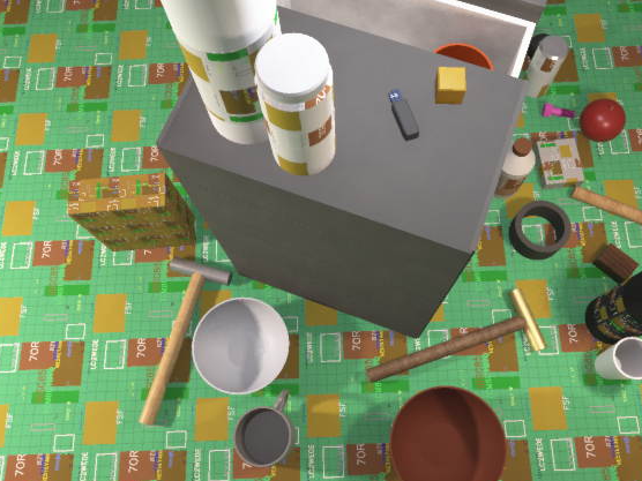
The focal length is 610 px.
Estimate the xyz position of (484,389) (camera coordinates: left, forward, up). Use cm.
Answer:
(-28.0, 102.9, -25.5)

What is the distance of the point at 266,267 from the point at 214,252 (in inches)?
7.59

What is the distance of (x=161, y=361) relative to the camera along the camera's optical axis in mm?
1049

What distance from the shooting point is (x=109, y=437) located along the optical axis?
1.032 meters

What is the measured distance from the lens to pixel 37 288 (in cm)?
112.2

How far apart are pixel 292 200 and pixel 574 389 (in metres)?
0.672

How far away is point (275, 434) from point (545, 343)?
48.5cm

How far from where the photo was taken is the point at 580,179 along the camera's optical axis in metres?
1.116

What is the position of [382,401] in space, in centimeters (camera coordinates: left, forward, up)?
(-10.5, 103.0, -27.6)

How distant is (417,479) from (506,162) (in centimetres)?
54.7

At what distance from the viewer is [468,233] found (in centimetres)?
59.4

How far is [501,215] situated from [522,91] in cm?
51.6

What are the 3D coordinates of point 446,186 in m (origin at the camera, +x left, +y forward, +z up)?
(-0.126, 0.611, 0.055)

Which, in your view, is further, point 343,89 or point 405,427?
point 405,427

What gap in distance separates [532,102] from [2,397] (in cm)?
112.4

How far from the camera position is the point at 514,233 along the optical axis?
1080 millimetres

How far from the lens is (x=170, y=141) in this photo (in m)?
0.640

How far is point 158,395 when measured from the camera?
102.8cm

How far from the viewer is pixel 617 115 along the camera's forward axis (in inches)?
43.44
